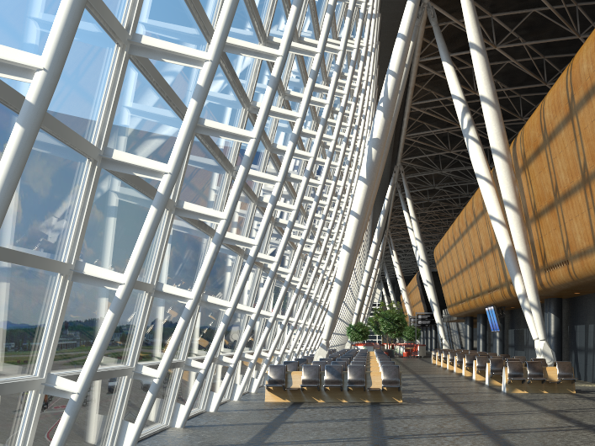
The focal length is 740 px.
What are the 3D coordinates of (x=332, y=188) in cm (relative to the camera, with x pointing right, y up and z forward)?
(96, 94, 2080)

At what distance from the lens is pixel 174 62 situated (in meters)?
7.42

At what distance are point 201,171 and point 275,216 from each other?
23.0 ft

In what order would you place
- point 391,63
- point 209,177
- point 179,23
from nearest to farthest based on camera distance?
1. point 179,23
2. point 209,177
3. point 391,63

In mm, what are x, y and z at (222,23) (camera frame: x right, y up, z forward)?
(-693, 1834, 7373)

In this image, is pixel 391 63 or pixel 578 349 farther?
pixel 578 349

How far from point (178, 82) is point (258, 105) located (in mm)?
3677

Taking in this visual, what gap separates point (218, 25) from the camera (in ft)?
24.2

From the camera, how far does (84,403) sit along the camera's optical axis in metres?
8.41

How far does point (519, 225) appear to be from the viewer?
2404cm

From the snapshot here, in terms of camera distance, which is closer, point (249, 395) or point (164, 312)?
point (164, 312)

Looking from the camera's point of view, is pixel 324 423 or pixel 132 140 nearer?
pixel 132 140

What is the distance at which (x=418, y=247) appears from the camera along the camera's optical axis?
56.4 m

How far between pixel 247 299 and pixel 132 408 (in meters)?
7.14

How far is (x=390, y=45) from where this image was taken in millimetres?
33178

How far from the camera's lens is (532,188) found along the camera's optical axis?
23.0 m

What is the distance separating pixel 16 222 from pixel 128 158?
148 centimetres

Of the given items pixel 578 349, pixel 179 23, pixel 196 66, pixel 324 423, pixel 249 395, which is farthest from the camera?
pixel 578 349

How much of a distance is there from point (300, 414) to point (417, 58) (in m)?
25.0

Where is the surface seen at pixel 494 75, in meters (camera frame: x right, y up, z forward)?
(11.14, 8.24, 43.24)

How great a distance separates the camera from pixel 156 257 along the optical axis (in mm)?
9879

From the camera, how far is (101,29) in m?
7.01

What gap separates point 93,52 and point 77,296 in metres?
2.37
